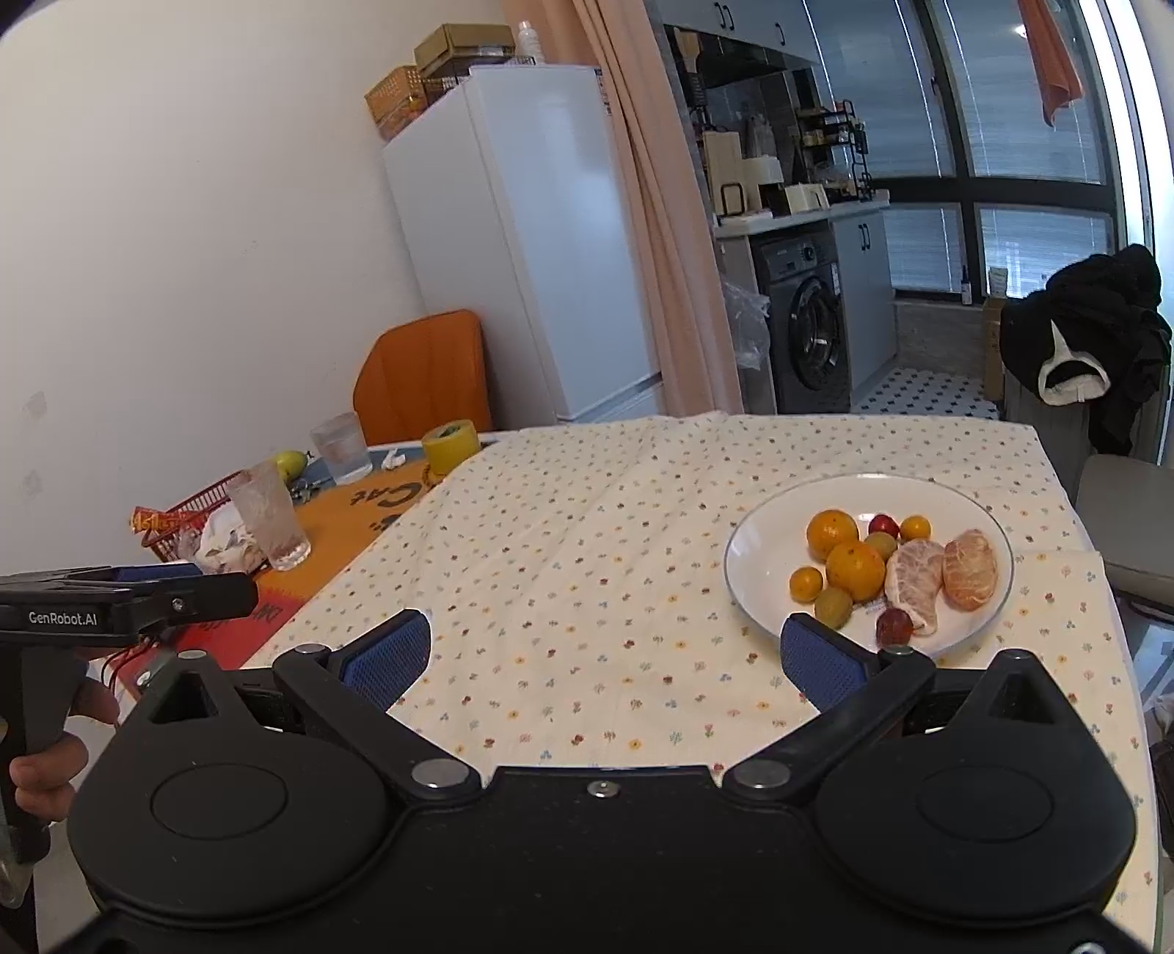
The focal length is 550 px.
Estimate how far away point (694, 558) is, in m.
0.445
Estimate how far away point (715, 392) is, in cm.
147.9
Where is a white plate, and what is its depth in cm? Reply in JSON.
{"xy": [768, 544], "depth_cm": 40.1}
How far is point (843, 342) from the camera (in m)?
2.064
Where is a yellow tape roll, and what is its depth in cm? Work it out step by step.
Location: (450, 445)
Endpoints: (427, 457), (477, 437)
Span in the image = √((477 - 427)² + (457 - 437)²) = 54 px
Physical span ≈ 7.7 cm
Depth = focal length × physical span / span in the image = 550 × 7.7 / 54 = 78.4 cm
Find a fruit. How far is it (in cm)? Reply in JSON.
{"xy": [829, 528], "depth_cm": 37.5}
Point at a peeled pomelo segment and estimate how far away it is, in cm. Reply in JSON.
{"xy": [915, 568], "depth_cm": 32.8}
